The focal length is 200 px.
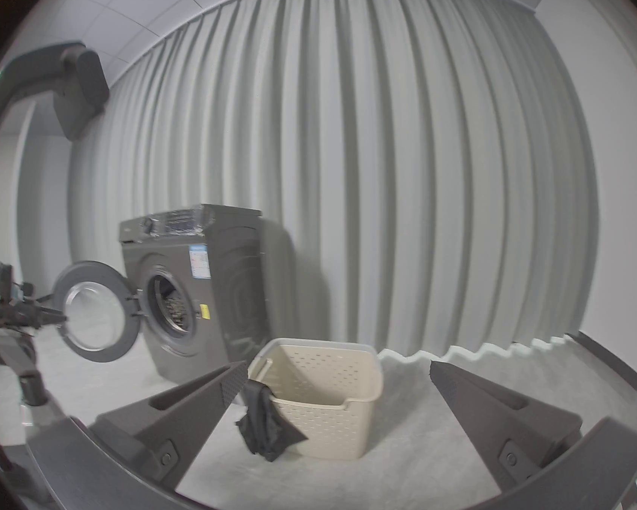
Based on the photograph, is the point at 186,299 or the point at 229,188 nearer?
the point at 186,299

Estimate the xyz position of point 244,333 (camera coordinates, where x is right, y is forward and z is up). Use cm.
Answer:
(-32.3, 77.6, -33.3)

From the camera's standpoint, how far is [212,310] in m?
0.63

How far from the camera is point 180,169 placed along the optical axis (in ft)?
3.91

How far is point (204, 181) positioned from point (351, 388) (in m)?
1.36

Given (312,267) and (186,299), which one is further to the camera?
(312,267)

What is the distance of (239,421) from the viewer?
457mm

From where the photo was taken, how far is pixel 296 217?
99.9 cm

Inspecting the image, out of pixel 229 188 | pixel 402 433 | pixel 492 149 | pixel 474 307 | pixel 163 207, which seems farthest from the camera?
pixel 163 207

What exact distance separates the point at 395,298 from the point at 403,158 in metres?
0.72

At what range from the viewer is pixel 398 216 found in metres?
0.91

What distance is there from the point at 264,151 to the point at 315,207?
42.2 cm

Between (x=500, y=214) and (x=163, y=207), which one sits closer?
(x=500, y=214)

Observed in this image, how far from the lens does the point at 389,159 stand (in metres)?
0.86

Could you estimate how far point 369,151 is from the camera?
86.4cm

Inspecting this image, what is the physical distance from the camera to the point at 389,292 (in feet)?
3.21

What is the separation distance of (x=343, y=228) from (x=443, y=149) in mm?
641

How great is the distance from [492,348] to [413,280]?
74.8 cm

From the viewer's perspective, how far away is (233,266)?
72.9 cm

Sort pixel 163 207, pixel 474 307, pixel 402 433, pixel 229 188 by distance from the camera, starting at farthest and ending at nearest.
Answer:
pixel 163 207, pixel 229 188, pixel 474 307, pixel 402 433

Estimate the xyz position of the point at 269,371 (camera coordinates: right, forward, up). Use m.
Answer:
(-0.182, 0.620, -0.412)

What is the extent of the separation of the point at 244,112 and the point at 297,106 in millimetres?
368

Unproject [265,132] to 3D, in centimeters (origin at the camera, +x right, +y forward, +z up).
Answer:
(-30.2, 97.1, 67.3)
